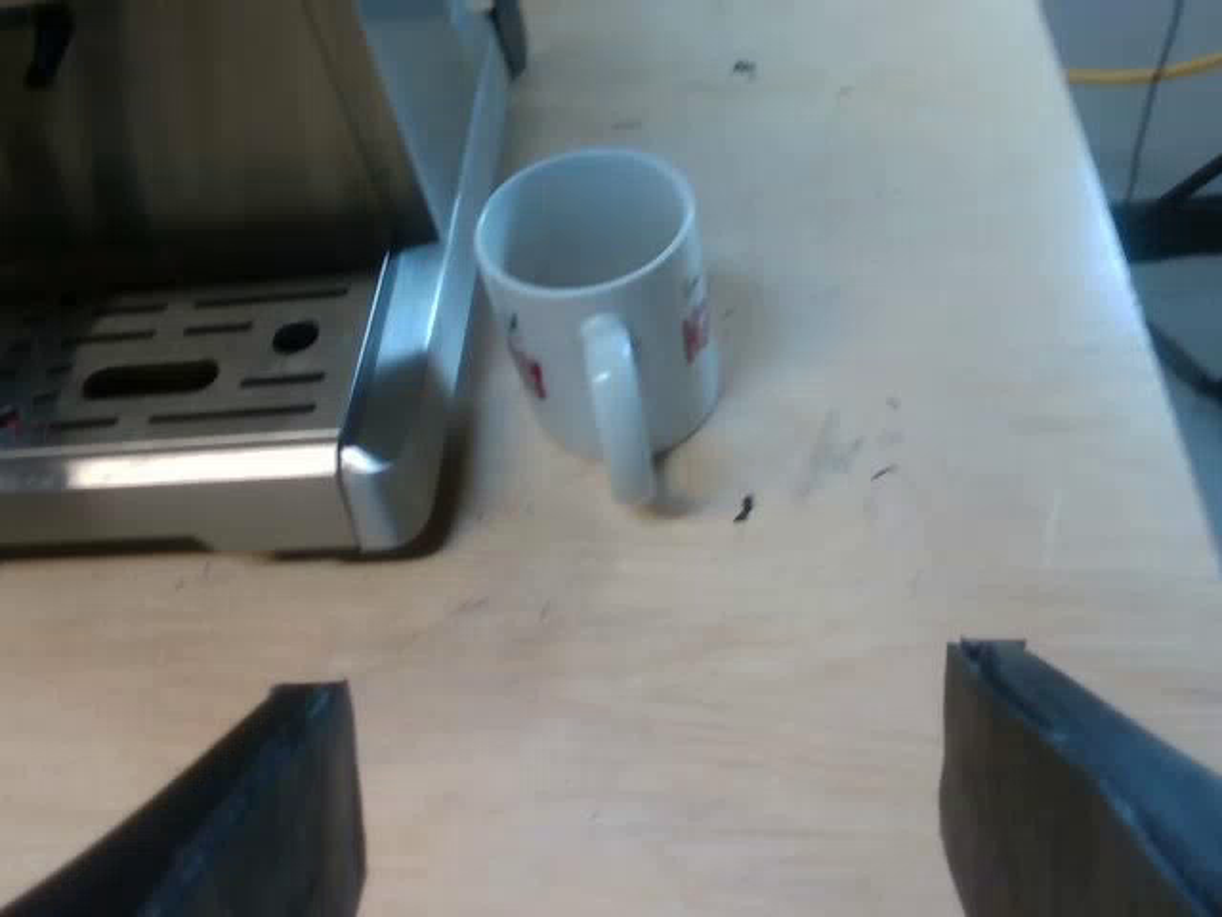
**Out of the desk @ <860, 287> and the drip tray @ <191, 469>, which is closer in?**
It looks like the drip tray is nearer.

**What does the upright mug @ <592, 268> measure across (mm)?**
Around 77 mm across.

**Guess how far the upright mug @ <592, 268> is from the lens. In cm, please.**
47.2 cm, roughly.

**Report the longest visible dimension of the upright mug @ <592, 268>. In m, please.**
Around 0.138 m long.

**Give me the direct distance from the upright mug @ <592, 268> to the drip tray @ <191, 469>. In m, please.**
Roughly 0.172 m.

